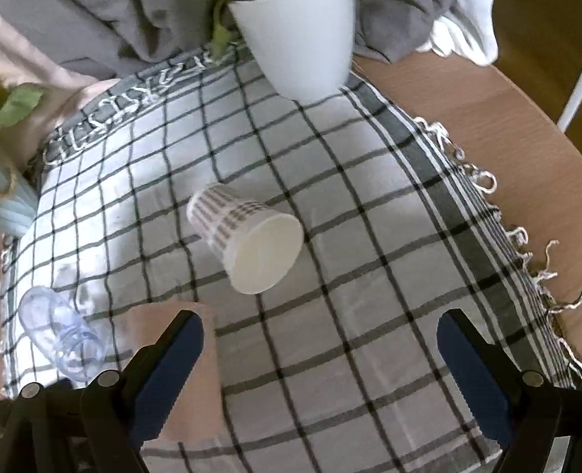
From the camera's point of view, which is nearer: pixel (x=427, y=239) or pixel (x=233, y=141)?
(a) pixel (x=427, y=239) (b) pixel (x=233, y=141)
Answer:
(a) pixel (x=427, y=239)
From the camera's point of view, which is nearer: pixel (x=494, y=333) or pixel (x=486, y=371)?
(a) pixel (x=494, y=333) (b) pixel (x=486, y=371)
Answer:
(b) pixel (x=486, y=371)
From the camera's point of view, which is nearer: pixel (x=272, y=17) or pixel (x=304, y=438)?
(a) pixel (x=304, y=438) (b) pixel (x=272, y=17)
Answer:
(a) pixel (x=304, y=438)
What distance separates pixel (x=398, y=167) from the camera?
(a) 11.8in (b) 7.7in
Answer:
(a) 11.8in
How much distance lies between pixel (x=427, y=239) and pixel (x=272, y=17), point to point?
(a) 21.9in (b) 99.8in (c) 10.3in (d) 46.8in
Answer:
(c) 10.3in
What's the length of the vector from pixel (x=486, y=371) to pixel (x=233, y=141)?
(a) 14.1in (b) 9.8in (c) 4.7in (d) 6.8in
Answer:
(a) 14.1in
